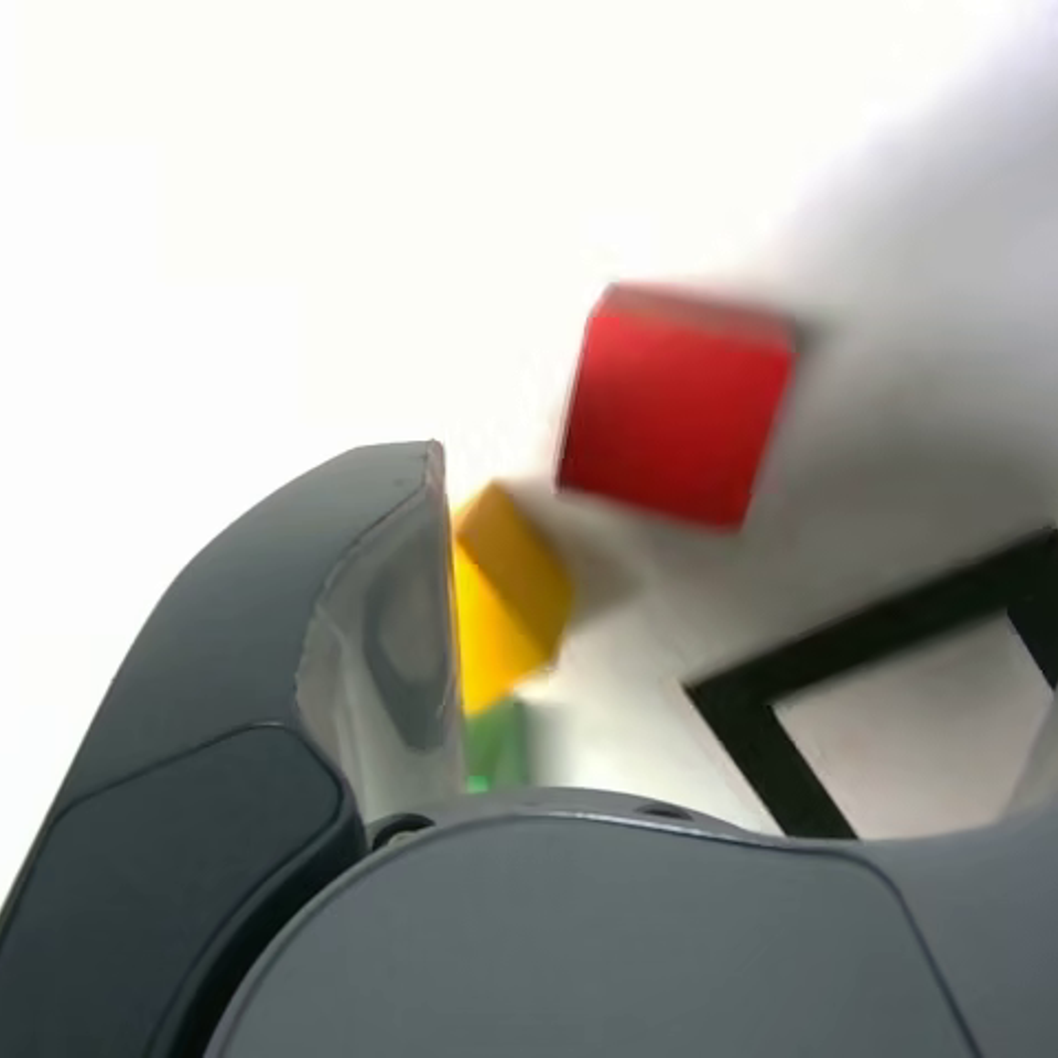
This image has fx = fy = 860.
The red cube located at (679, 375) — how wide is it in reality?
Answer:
The red cube located at (679, 375): about 39 mm.
